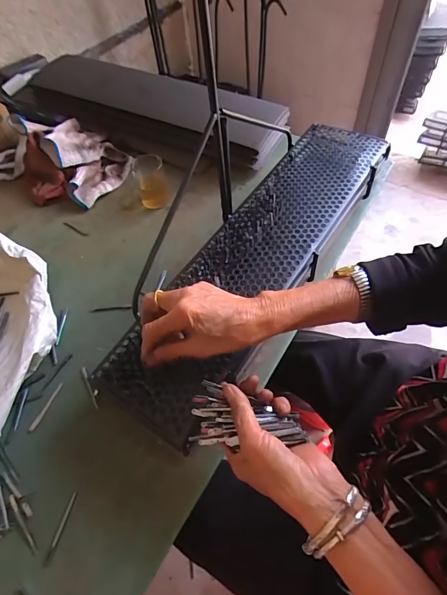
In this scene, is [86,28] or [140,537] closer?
[140,537]

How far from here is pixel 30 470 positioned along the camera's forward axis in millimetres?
424

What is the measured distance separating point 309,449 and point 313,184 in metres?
0.404

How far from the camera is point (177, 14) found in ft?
4.546

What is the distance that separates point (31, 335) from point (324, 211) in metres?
0.443

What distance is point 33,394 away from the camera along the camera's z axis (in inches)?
18.85

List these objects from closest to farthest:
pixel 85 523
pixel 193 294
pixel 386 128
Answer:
1. pixel 193 294
2. pixel 85 523
3. pixel 386 128

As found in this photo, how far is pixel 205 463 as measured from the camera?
40.8cm

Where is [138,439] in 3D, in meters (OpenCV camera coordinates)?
(-0.106, 0.176, 0.444)

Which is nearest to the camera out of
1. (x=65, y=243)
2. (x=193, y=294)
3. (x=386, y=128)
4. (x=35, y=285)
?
(x=193, y=294)

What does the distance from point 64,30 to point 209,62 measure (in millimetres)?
1053

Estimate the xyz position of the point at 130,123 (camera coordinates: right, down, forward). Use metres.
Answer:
(-0.208, -0.388, 0.796)

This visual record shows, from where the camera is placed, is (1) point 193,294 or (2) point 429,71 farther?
(2) point 429,71

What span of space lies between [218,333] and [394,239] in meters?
1.230

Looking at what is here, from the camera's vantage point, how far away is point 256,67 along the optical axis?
4.826 ft

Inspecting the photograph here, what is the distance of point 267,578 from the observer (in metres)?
0.449

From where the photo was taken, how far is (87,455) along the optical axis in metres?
0.438

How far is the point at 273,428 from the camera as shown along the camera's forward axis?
0.333 metres

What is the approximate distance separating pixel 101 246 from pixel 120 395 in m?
0.328

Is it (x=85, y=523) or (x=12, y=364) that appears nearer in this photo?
(x=85, y=523)

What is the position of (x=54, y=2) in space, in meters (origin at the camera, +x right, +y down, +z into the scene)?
(-0.493, -0.860, 1.041)

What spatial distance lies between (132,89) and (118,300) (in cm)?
56.1

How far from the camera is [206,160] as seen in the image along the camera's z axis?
0.701 metres
